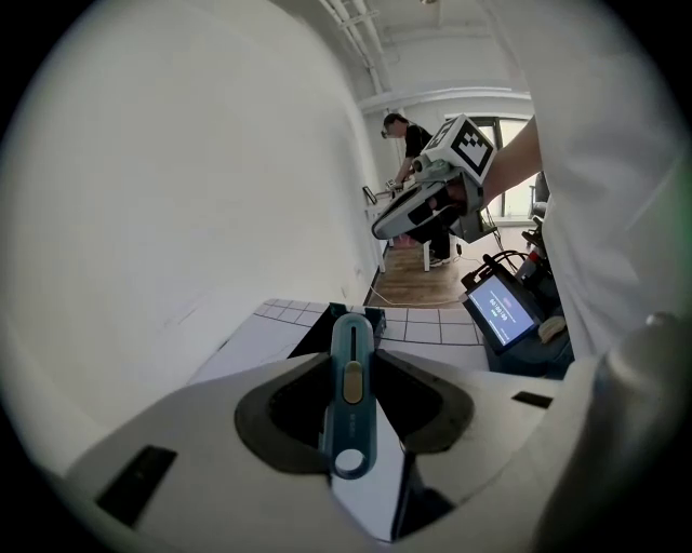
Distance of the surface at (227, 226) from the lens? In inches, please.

15.7 inches.

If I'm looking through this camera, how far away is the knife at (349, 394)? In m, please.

0.084 meters.

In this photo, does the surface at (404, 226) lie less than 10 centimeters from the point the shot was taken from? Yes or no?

No.

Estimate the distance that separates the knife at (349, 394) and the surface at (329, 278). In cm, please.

80.8 centimeters.

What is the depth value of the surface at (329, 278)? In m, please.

0.884 meters.

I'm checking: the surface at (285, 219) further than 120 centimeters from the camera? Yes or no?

No.

